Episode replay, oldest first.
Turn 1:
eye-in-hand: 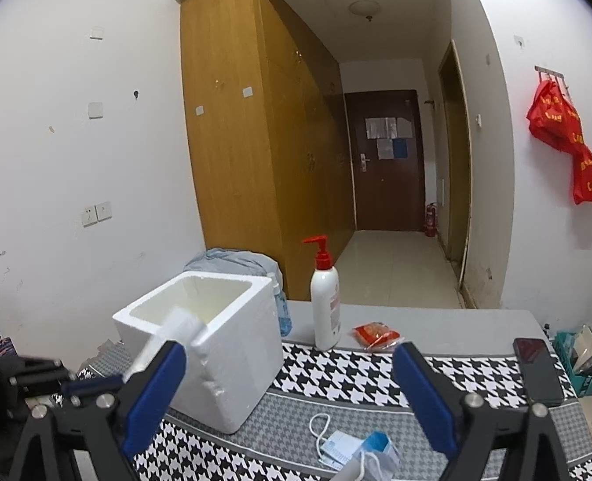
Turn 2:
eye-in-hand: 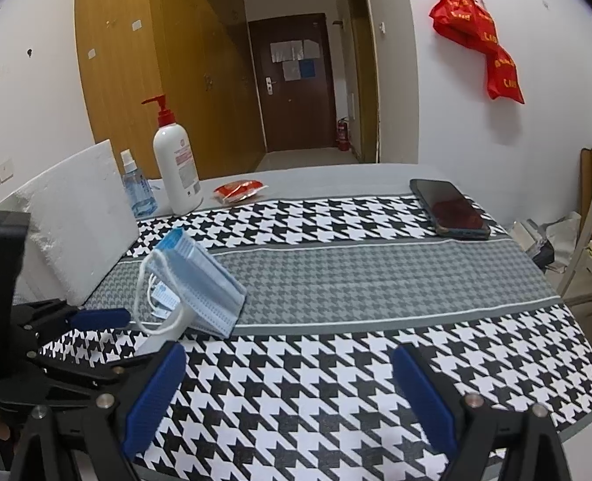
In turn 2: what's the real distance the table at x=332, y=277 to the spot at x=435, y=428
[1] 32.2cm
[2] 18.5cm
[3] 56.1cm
[2]
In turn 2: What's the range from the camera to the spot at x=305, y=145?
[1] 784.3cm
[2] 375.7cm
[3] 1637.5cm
[2]
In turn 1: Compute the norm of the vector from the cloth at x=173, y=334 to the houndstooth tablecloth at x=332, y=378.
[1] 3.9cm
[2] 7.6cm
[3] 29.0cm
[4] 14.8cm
[3]
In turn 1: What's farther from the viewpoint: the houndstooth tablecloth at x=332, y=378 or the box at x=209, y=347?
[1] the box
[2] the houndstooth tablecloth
[2]
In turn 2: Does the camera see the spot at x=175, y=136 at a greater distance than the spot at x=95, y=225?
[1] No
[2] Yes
[2]
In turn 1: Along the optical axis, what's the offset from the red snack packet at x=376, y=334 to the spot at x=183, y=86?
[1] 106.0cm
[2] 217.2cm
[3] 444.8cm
[1]
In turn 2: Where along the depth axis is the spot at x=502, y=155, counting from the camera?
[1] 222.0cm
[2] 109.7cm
[2]
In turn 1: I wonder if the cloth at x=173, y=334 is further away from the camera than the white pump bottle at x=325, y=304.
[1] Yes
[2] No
[2]
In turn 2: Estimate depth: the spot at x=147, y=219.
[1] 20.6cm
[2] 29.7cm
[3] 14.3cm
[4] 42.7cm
[4]
